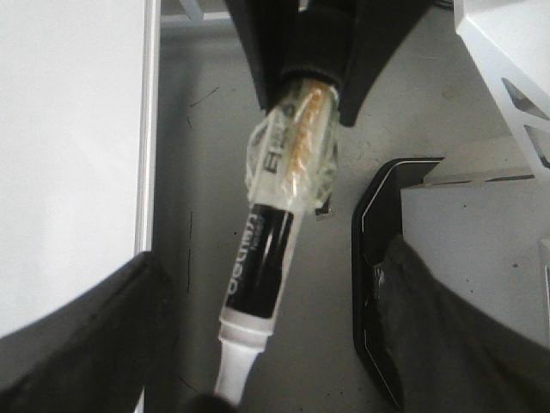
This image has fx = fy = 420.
The range from the camera to the spot at pixel [272, 70] is 12 cm.
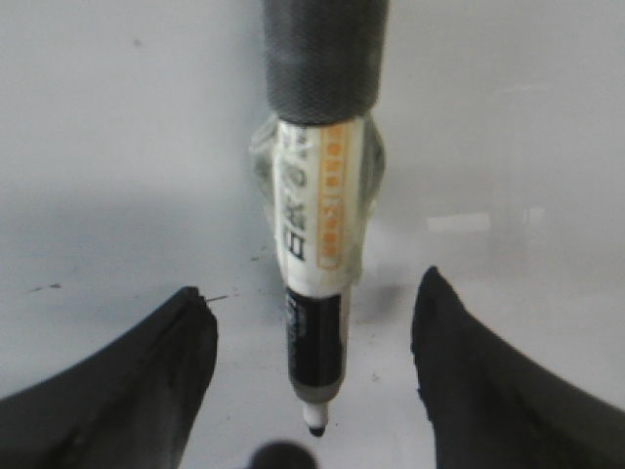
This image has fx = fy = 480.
The range from the camera to the spot at pixel [34, 40] is 10 cm.
